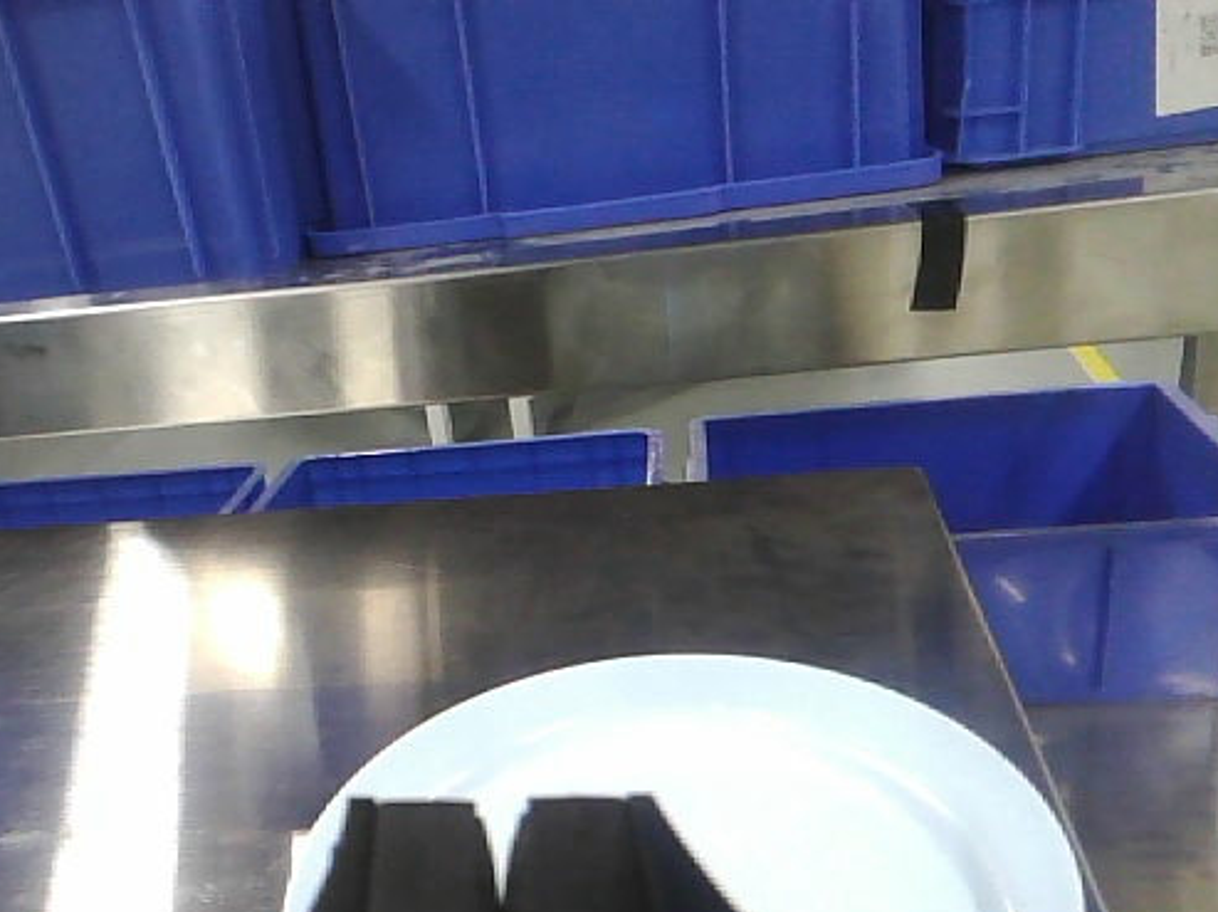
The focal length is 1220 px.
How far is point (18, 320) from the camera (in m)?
0.582
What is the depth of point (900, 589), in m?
0.437
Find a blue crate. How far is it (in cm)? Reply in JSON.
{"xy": [490, 117], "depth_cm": 67.9}
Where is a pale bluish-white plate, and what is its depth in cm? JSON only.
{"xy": [865, 829], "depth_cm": 31.9}
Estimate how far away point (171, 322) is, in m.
0.566
